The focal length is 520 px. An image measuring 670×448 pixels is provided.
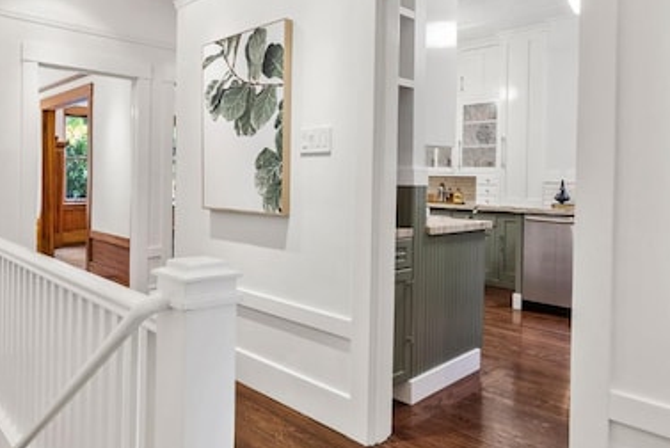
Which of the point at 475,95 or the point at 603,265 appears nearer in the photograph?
the point at 603,265

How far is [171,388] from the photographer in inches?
47.9

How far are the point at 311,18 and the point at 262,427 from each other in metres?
2.05

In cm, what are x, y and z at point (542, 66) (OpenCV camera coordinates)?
(224, -172, 574)

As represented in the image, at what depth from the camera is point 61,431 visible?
187cm

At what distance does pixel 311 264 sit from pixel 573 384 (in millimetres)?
1290

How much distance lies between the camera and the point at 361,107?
2.37 meters

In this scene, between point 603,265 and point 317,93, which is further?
point 317,93

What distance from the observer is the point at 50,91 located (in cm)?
707

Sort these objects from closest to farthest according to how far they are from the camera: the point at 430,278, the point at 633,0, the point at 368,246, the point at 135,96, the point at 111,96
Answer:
1. the point at 633,0
2. the point at 368,246
3. the point at 430,278
4. the point at 135,96
5. the point at 111,96

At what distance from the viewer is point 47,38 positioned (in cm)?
390

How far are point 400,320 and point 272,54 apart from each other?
1597 millimetres

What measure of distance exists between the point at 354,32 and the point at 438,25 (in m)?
0.99

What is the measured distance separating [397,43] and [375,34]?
14 centimetres

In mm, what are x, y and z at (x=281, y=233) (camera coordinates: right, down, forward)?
(-294, 46, 2820)

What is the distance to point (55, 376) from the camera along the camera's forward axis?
189cm

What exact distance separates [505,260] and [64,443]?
4.72m

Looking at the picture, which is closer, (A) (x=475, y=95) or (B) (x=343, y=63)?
(B) (x=343, y=63)

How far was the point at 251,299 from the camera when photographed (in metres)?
3.01

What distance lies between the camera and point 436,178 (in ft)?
22.8

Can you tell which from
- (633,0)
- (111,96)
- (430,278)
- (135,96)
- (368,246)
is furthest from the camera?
(111,96)

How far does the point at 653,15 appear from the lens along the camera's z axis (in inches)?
61.2

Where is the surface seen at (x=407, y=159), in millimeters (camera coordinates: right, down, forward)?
(392, -364, 2888)
